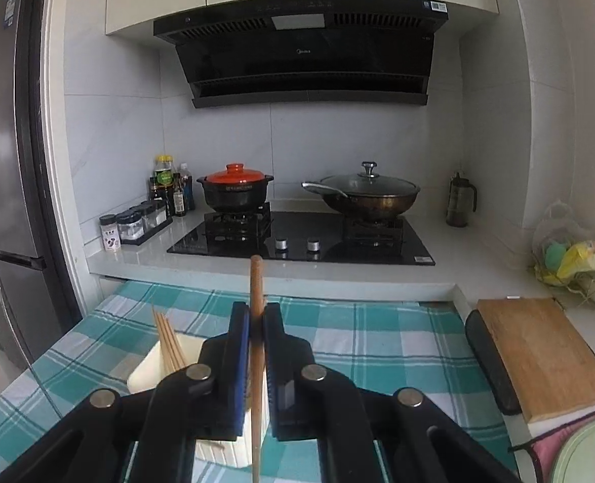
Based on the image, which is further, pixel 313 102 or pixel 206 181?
pixel 313 102

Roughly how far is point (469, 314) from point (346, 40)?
861mm

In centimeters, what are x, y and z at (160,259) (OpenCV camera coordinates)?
(-37.9, 5.2, 80.6)

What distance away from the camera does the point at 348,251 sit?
857mm

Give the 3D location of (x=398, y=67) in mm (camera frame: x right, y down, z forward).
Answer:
(360, -573, 892)

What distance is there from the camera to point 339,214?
117.9cm

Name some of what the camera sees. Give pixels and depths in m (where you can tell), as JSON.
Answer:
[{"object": "wooden chopstick", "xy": [256, 364], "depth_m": 0.116}, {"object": "box", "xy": [149, 377], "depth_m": 0.349}, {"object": "wok", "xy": [366, 194], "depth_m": 0.809}, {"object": "wooden cutting board", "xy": [539, 354]}, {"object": "teal checked cloth", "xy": [387, 334], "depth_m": 0.608}, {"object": "red-lidded pot", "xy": [235, 189], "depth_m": 0.912}]

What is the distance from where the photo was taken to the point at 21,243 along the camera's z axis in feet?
2.471

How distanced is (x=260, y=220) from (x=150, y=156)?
559 millimetres

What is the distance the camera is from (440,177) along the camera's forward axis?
3.740 ft

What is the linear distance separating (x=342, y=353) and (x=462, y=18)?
102.5 cm

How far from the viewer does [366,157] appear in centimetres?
116.1

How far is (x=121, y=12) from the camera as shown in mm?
687

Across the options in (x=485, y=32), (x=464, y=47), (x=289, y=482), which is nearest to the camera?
(x=289, y=482)

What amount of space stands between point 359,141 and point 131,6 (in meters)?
0.961

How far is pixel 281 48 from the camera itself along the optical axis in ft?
2.899

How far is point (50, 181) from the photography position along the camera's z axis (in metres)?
0.639
